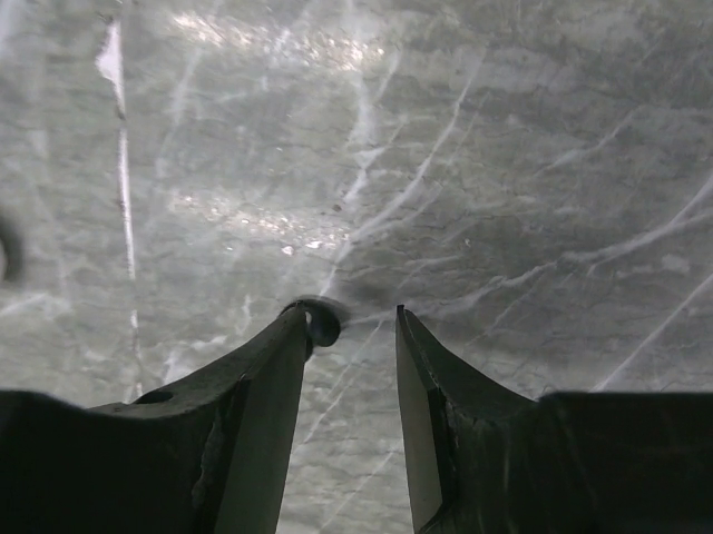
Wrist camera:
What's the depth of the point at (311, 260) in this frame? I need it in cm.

16.7 cm.

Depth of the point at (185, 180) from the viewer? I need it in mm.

165 mm.

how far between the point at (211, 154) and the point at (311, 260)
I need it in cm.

5.3 cm.

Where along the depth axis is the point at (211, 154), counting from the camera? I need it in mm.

159 mm.

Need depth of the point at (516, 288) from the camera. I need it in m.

0.154 m.

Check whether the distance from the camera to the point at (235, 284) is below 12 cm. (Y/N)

N.

